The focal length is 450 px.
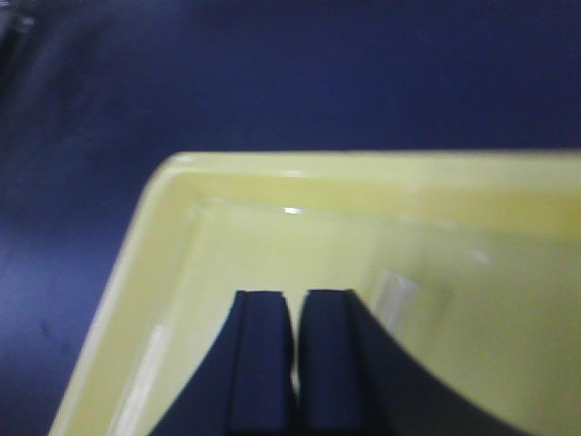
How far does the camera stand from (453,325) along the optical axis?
8.08 inches

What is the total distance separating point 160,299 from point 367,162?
0.618 feet

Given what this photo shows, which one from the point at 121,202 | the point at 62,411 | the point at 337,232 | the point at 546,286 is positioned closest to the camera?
the point at 546,286

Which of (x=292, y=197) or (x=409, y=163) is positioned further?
(x=292, y=197)

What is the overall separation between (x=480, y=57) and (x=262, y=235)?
0.168m

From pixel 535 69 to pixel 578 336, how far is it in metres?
0.128

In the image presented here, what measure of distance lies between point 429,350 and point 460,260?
4.4 cm

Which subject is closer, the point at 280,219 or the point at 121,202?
the point at 280,219

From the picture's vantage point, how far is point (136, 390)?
1.006ft

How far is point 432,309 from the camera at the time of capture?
0.213 metres

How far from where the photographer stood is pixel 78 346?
390mm

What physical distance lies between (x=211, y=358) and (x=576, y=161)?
0.150 m

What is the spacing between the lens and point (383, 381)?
7.6 cm

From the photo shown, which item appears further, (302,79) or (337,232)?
(302,79)

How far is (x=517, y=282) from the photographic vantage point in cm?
19.4

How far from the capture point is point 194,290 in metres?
0.318

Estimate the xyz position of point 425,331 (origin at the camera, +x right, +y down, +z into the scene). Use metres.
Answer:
(0.063, 0.060, 0.212)

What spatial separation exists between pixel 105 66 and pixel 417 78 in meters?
0.467

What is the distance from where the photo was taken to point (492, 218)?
0.656 feet

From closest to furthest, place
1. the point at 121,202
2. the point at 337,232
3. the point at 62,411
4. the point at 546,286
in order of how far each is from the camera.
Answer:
the point at 546,286 < the point at 337,232 < the point at 62,411 < the point at 121,202

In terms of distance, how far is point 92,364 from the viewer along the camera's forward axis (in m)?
0.295

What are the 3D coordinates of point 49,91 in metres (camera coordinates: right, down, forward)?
(-0.353, -0.164, 0.660)

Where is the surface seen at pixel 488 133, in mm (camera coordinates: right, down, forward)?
(99, -35, 226)
